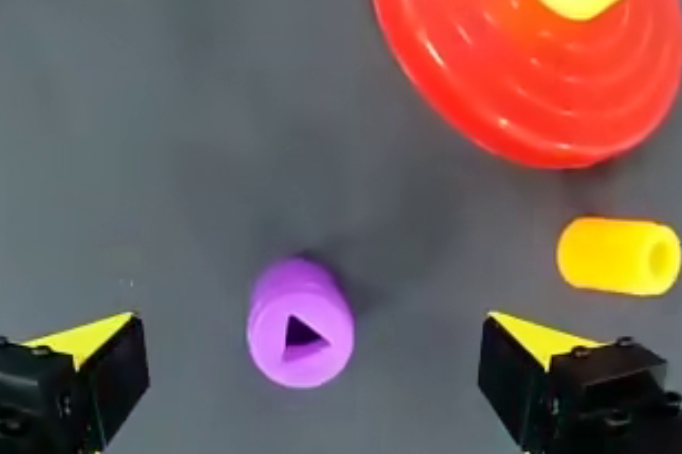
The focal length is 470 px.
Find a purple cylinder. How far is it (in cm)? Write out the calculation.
Position in the image: (300, 315)
Edges: (249, 323), (353, 323)
Size in pixels = 353 - 249 = 104 px
Real size ≈ 2.9 cm
Distance from the camera = focal length × real size / size in pixels = 470 × 2.9 / 104 = 13.1 cm
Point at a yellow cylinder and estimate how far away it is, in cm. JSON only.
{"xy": [605, 255], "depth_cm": 15.8}
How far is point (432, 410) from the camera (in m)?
0.18
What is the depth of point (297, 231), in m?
0.18
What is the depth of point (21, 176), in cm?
17.1
